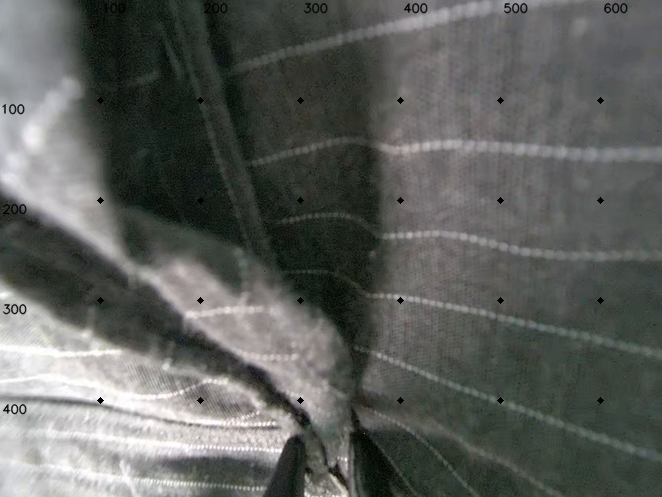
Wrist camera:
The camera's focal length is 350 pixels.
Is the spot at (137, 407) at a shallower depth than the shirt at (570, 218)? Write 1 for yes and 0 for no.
0
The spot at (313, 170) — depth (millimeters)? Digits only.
62
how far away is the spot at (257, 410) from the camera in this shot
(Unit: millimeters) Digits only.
91
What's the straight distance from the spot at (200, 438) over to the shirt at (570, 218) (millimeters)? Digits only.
109
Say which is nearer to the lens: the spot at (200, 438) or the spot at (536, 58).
spot at (536, 58)
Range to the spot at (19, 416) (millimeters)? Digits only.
113
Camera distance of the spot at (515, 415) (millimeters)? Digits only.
71
